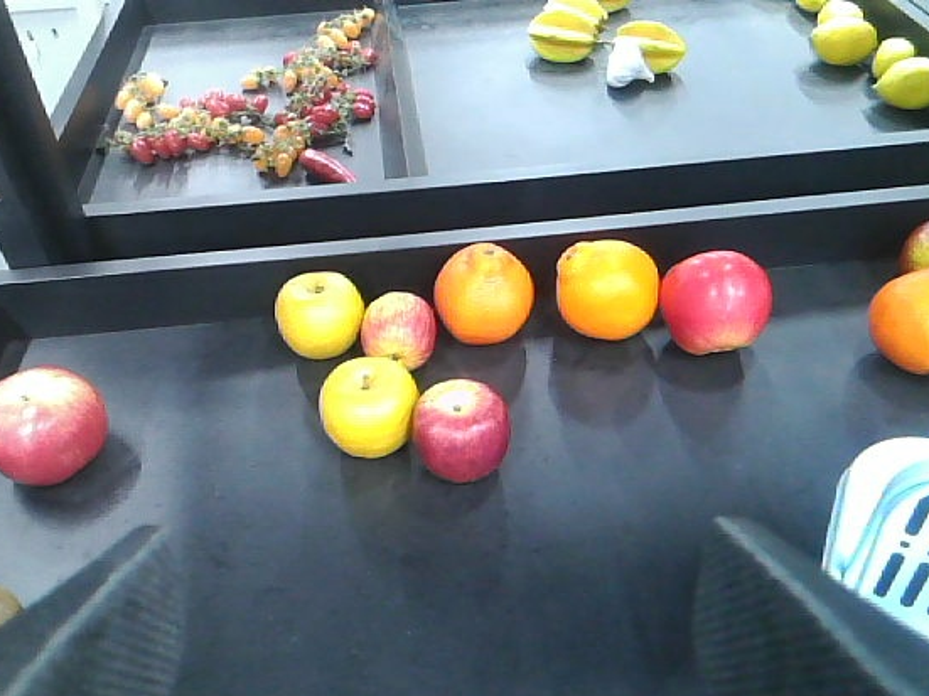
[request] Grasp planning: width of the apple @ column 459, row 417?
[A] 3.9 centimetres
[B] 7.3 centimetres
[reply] B
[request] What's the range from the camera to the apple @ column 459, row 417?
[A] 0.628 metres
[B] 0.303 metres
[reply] A
